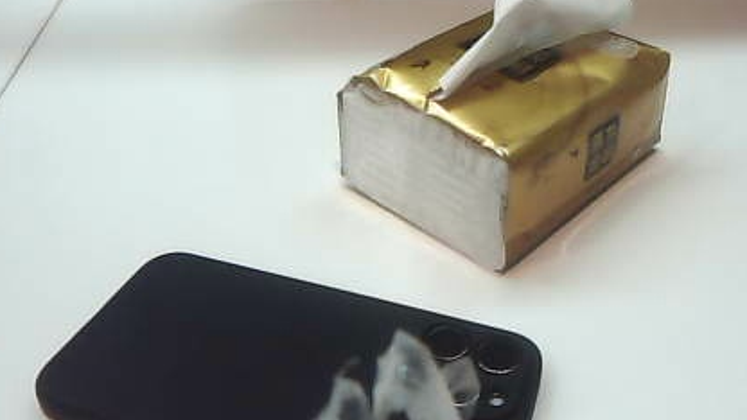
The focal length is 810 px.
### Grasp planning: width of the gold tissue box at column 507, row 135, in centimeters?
about 13.8 centimeters

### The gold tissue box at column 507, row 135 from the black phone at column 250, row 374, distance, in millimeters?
about 128 millimeters

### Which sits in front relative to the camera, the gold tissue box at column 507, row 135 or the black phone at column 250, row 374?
the black phone

